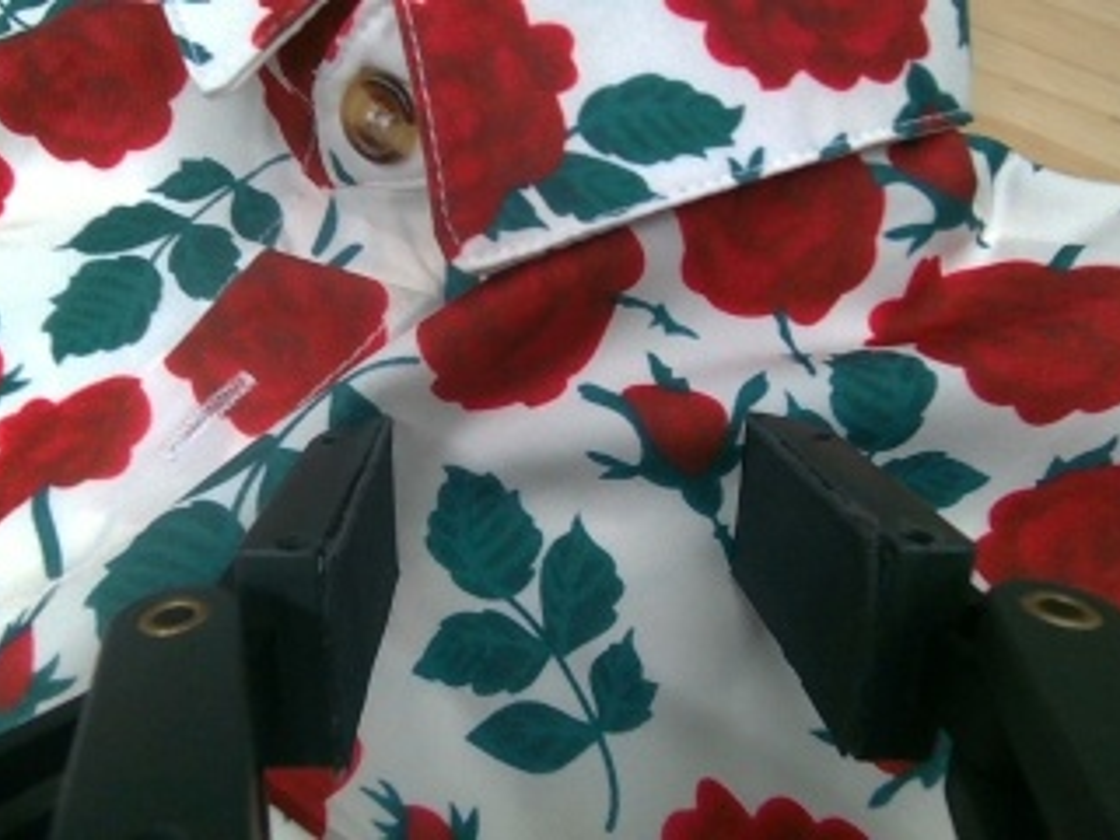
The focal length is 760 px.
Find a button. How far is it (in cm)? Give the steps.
Position in the image: (379, 120)
Edges: (378, 71), (378, 162)
Span in the image = 162 - 71 = 91 px
Actual span ≈ 1.2 cm
Distance from the camera = focal length × actual span / span in the image = 760 × 1.2 / 91 = 10.0 cm
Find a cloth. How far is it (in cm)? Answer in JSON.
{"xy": [183, 232], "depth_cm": 12.3}
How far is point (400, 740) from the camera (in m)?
0.10
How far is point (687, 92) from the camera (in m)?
0.10
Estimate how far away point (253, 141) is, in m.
0.12
